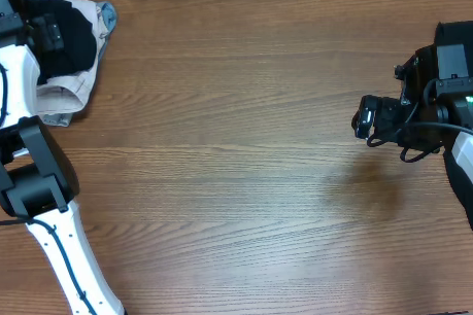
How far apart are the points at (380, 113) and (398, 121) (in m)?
0.03
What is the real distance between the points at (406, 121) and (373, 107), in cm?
6.6
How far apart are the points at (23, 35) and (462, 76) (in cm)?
64.0
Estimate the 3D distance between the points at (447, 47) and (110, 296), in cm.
58.4
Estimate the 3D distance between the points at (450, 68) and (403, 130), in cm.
12.1
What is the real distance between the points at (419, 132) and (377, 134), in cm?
7.0
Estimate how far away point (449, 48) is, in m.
0.60
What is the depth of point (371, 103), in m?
0.73
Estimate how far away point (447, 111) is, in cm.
55.0
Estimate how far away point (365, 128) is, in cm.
72.9
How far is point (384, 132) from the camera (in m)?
0.71
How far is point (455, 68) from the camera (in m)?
0.60
